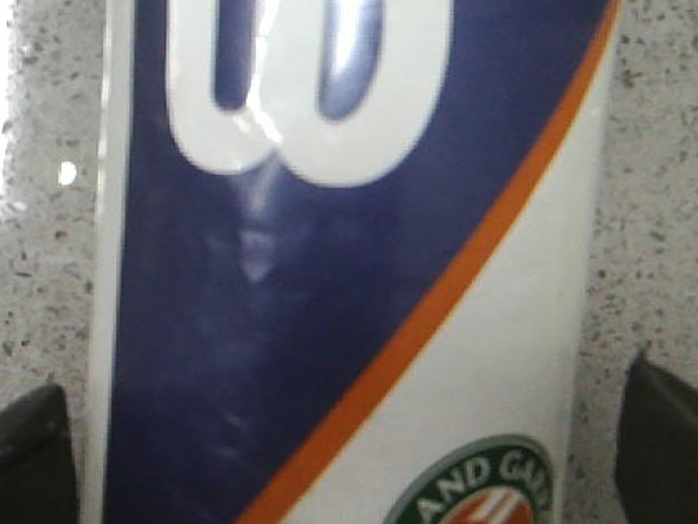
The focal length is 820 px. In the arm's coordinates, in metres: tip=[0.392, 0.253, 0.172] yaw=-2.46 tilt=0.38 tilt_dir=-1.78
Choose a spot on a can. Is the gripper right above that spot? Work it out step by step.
Can: at (338, 165)
Where the gripper would land: (353, 436)
Offset right in the image ~ -0.009 m
Offset up in the image ~ 0.041 m
Image right, in the arm's axes = (cos(yaw), sin(yaw)) = (cos(-2.46), sin(-2.46)) = (-0.777, -0.630)
Image up, in the arm's axes = (-sin(yaw), cos(yaw)) = (0.630, -0.777)
Move = offset right * image right + offset up * image up = -0.009 * (-0.777, -0.630) + 0.041 * (0.630, -0.777) = (0.033, -0.026) m
New position = tip + move = (0.392, 0.253) + (0.033, -0.026) = (0.425, 0.227) m
Distance to move = sqrt(0.033**2 + (-0.026)**2) = 0.042 m
Lined up (within 0.02 m)? 0.042 >= 0.02, so no
